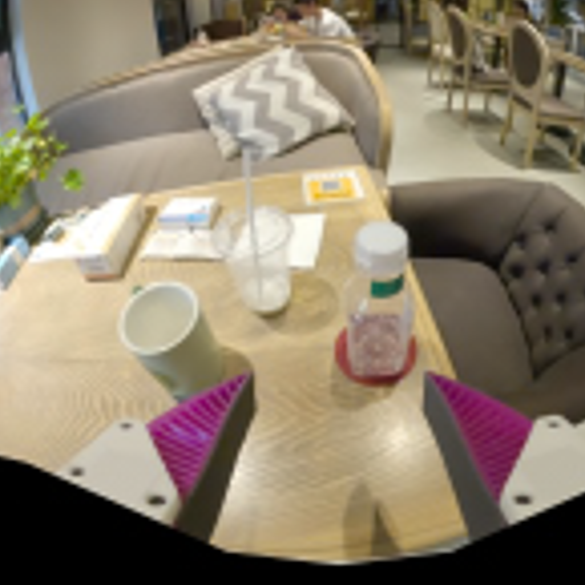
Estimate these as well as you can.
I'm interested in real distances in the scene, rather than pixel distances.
Distance of the spot at pixel (x=175, y=308) relative to the spot at pixel (x=425, y=336)? Answer: 10.6 inches
Distance of the spot at pixel (x=361, y=179) relative to the spot at pixel (x=268, y=320)? Answer: 13.3 inches
Distance of the spot at pixel (x=139, y=10) relative to the spot at pixel (x=316, y=433)? Answer: 141.0 inches
How far back from the lens is the spot at pixel (x=316, y=433)? Answer: 12.5 inches
Distance of the spot at pixel (x=425, y=336) from the lens? Answer: 14.6 inches
